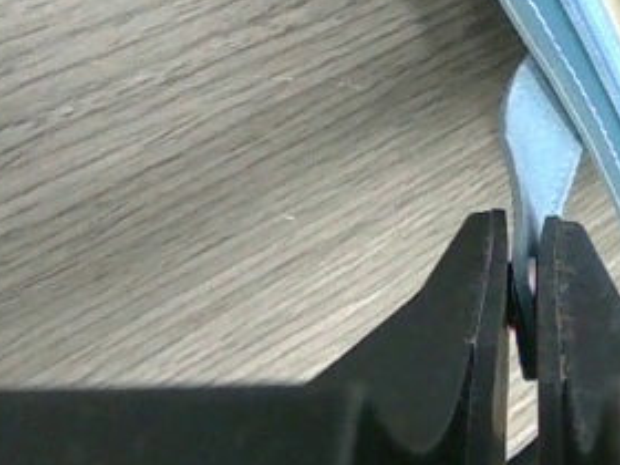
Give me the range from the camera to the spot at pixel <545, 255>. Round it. 12 centimeters
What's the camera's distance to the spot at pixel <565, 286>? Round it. 11 centimeters
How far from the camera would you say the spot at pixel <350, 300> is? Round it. 19 centimeters
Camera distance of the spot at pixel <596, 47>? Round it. 16 centimeters
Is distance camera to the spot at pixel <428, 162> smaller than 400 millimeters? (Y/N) Y
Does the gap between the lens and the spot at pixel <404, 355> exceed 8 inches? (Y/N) N
